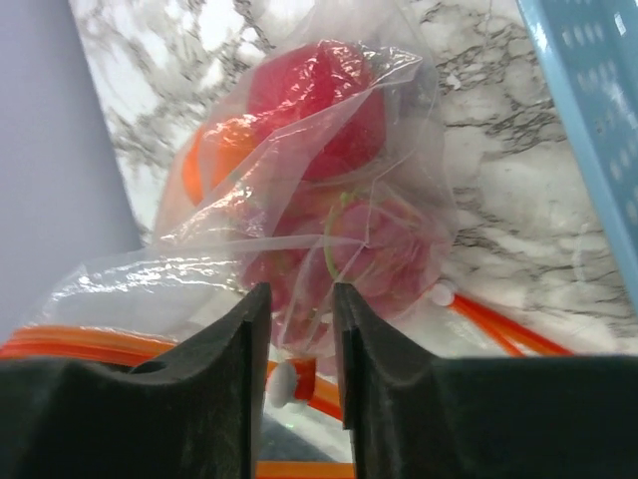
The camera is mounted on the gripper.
camera to the spot at (457, 283) distance pls
(in inches) Tell me briefly. -> Estimated at 10.2 inches.
What's the z-distance of the spot at (393, 464) from the camera in inches? Tell me briefly. -> Depth: 2.2 inches.
Could you estimate how far the spot at (232, 143) is from the camera in inches? Answer in a sentence. -> It's 7.3 inches away.
Is the spot at (339, 128) in front of the spot at (370, 328), as seen from the camera? Answer yes or no. -> no
Check whether the spot at (151, 111) lies at a greater depth than the spot at (462, 73). Answer yes or no. -> yes
Can you estimate how far the spot at (370, 328) is from the spot at (393, 464) in inches? Tell me briefly. -> Around 1.6 inches.
